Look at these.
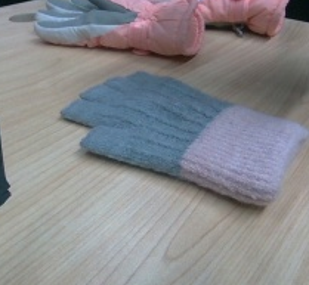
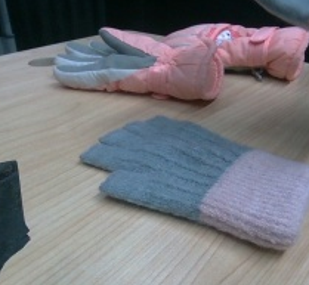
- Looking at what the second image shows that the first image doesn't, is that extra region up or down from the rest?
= up
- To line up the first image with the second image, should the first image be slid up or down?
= down
